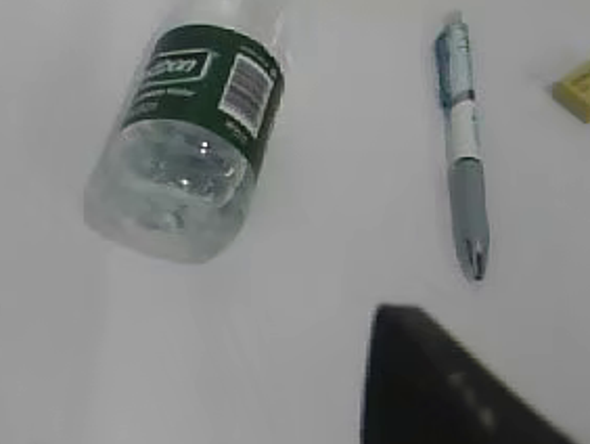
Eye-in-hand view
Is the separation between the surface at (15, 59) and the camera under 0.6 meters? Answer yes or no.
Yes.
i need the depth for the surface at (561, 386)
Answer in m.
0.39 meters.
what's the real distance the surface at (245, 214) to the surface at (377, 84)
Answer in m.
0.10 meters.
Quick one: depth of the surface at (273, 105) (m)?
0.41 meters.
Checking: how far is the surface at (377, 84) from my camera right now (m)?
0.47 meters.
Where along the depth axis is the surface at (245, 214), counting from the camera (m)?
0.41 meters.
